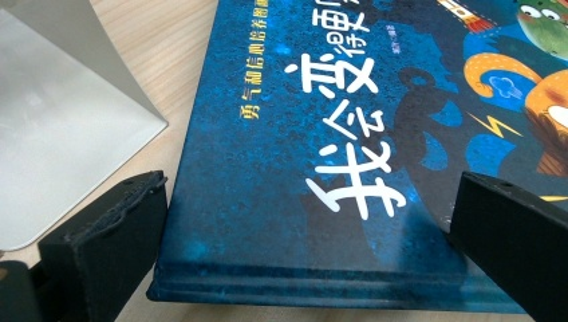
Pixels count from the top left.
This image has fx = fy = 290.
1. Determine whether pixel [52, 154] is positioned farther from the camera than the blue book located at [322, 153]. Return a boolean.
true
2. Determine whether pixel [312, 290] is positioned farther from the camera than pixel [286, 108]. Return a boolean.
false
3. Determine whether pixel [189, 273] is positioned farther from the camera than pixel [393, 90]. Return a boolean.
false
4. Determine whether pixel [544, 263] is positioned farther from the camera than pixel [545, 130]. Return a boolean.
false
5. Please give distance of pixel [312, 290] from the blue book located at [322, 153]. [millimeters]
approximately 43 mm
